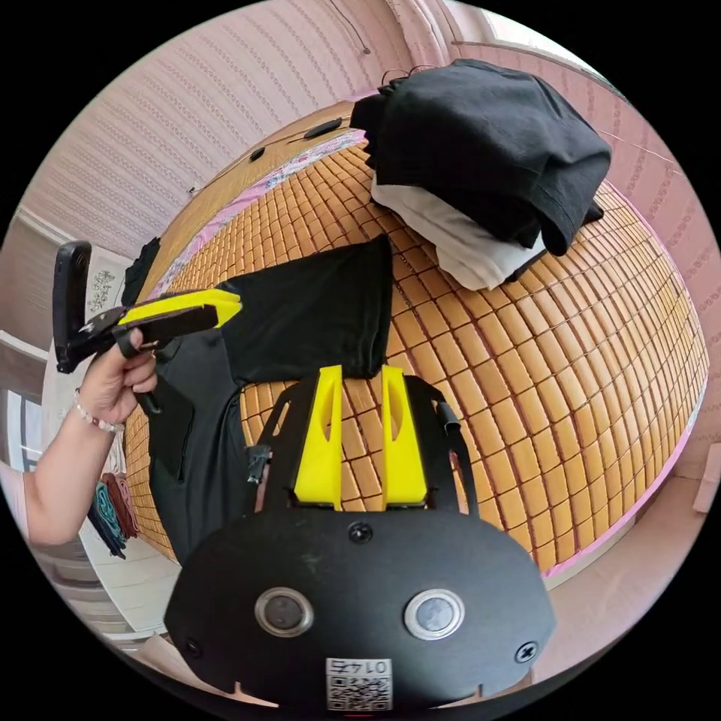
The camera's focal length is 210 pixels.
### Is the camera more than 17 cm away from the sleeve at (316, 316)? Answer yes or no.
yes

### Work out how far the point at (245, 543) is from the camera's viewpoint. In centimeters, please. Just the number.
3.8

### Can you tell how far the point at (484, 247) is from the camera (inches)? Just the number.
6.3

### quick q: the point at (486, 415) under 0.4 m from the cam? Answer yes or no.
yes

